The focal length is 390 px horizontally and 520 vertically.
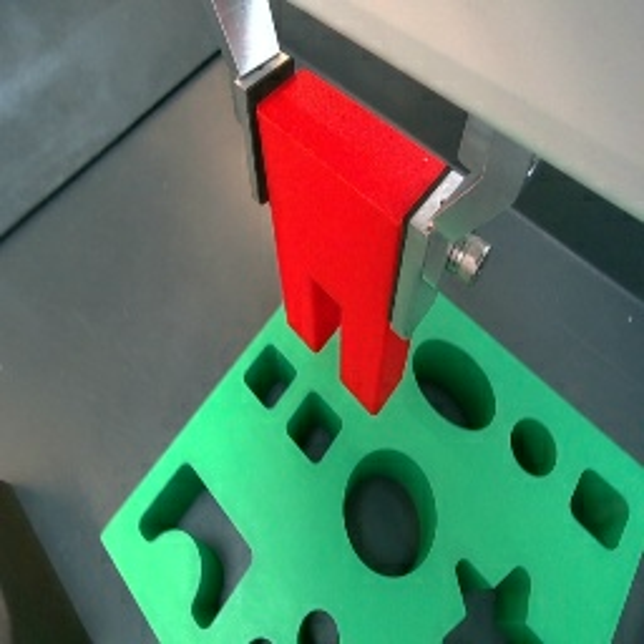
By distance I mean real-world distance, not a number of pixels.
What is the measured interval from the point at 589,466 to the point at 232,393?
0.719 feet

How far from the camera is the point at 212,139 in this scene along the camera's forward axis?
1.362 ft

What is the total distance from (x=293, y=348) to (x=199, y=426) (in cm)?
7.1

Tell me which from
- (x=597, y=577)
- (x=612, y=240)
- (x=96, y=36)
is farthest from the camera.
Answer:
(x=96, y=36)

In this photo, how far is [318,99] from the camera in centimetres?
13.5

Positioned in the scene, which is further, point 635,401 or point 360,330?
point 635,401

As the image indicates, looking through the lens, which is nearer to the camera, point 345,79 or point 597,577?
point 597,577

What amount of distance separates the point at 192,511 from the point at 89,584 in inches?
2.98

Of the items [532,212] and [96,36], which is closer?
[532,212]

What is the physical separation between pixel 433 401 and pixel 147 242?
0.909 feet

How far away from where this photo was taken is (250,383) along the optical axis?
0.272 m

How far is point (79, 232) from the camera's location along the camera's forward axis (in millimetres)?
377

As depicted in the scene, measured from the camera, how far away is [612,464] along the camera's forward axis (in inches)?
9.00

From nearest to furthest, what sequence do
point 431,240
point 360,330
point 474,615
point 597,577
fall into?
point 431,240
point 360,330
point 597,577
point 474,615

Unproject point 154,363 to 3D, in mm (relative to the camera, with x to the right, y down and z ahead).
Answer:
(-132, 26, 322)

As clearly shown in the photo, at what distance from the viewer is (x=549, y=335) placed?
1.037 feet

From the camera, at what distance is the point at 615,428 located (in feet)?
0.941

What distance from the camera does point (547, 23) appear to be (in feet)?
0.191

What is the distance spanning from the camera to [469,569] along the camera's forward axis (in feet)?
0.719

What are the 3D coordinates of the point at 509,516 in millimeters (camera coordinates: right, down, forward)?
(110, 83, 221)

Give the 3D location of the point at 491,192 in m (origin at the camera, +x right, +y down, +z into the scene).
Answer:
(0.042, -0.023, 0.092)

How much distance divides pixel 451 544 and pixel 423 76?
0.651 ft
